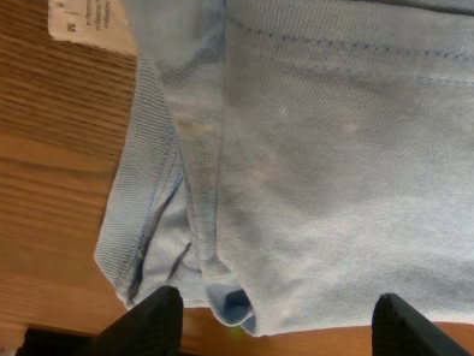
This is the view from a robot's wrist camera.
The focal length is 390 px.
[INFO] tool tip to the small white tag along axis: 0.041 m
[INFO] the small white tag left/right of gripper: left
